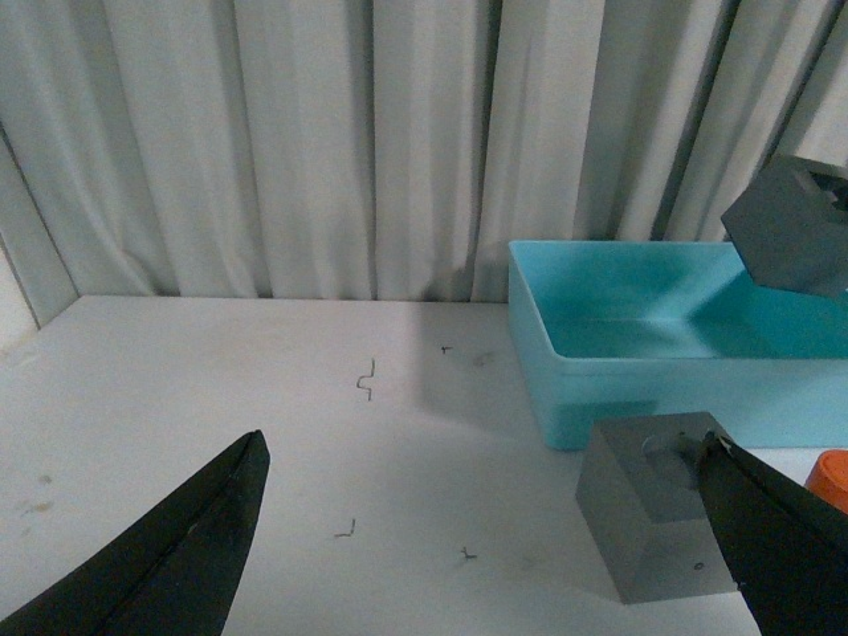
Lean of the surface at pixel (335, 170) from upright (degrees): 4°
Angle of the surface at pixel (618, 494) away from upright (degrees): 1°
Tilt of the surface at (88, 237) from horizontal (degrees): 82°
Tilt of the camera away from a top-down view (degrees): 59°
